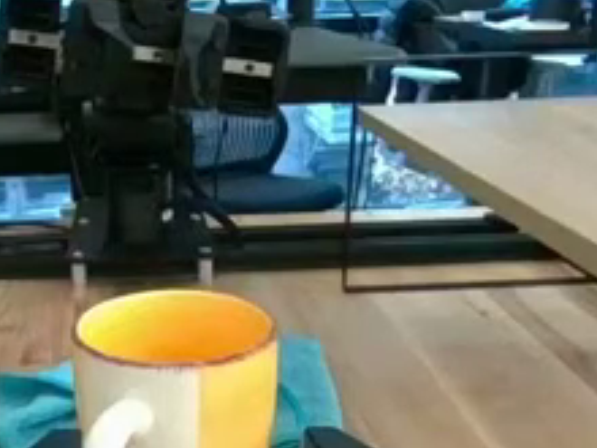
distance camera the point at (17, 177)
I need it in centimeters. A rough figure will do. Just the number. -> 109
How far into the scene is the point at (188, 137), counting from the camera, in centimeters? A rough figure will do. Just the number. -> 74
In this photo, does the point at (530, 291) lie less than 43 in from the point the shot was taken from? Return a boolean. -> true
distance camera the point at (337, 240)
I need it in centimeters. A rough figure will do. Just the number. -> 81
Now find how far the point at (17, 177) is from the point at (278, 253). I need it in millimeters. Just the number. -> 469
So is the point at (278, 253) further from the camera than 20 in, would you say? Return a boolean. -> true
